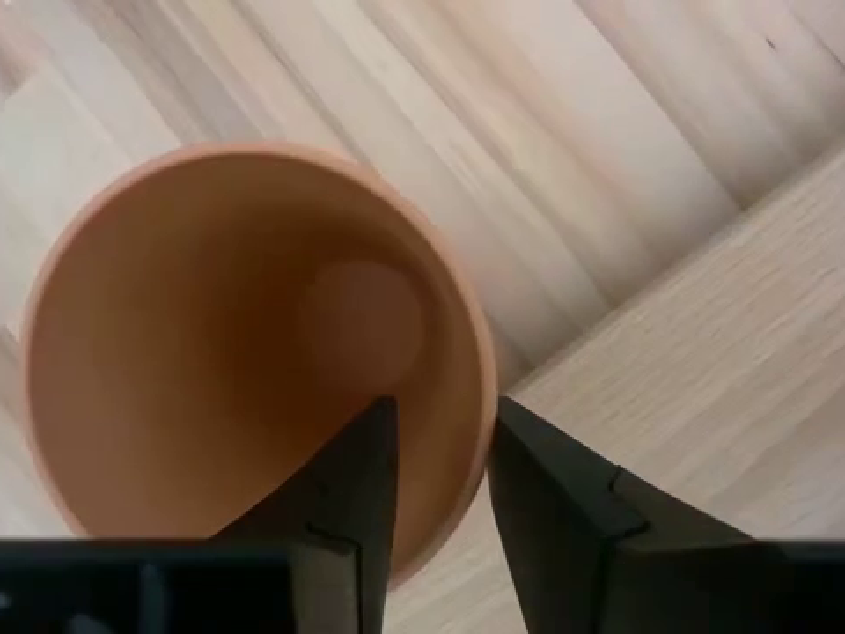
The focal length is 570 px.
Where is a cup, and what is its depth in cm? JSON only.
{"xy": [252, 300], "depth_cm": 16.3}
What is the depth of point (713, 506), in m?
0.17
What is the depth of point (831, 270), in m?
0.16
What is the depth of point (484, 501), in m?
0.17
